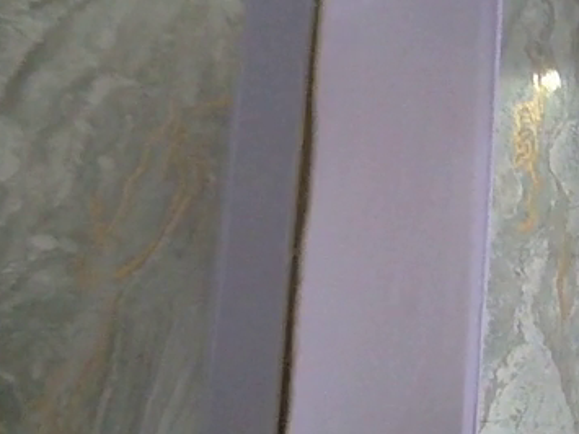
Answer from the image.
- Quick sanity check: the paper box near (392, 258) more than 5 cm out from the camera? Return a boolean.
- True
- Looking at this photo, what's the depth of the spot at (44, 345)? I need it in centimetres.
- Around 22.5 cm.
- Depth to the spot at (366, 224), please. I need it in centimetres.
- Around 10.3 cm.
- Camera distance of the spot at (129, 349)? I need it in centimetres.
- Around 23.0 cm.
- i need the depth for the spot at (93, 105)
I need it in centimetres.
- Around 23.9 cm.
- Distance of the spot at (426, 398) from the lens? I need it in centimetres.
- Around 10.2 cm.
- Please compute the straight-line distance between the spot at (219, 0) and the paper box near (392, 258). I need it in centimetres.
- Around 17.9 cm.
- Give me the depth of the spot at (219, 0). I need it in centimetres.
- Around 25.1 cm.
